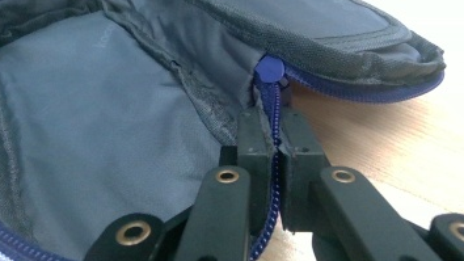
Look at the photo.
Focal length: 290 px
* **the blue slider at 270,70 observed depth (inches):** 4.3
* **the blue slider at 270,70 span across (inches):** 0.4
